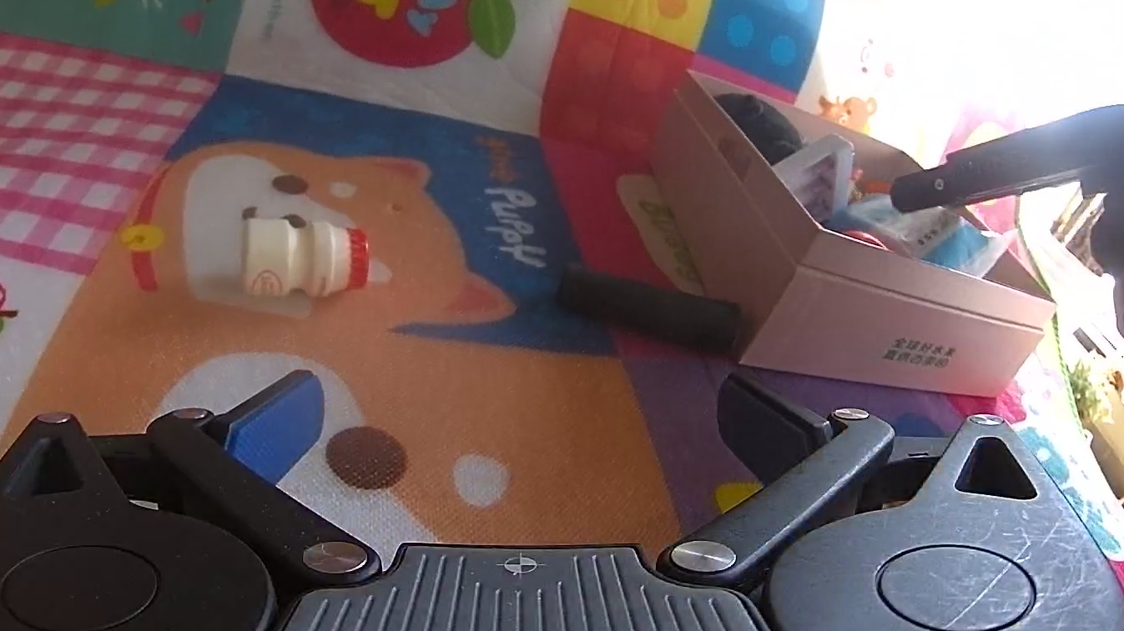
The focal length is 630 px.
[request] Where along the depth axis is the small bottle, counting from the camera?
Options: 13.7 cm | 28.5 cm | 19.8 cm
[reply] 19.8 cm
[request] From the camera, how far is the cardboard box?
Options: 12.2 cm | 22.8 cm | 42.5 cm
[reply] 22.8 cm
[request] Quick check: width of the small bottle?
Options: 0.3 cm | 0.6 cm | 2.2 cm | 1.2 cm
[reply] 2.2 cm
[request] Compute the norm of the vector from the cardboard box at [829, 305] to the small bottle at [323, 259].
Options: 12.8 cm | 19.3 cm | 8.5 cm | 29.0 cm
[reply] 19.3 cm
